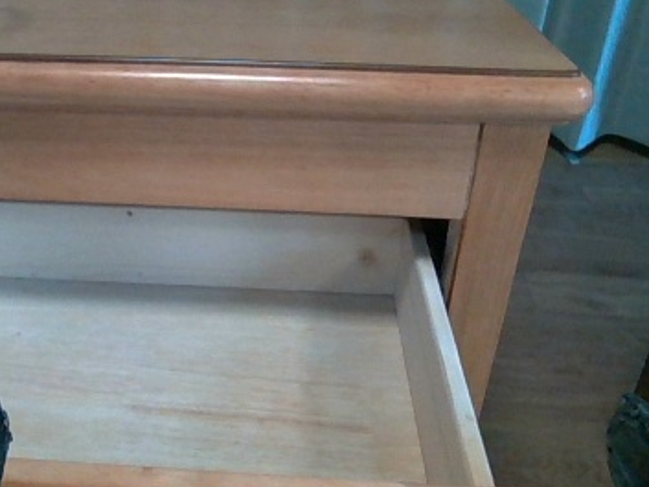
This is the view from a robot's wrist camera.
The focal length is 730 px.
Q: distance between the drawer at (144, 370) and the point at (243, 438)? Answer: 8 centimeters
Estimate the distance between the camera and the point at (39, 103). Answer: 38 centimeters
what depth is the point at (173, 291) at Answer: 53 centimeters
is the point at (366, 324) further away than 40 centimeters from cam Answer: yes
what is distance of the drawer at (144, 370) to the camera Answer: 46 centimeters
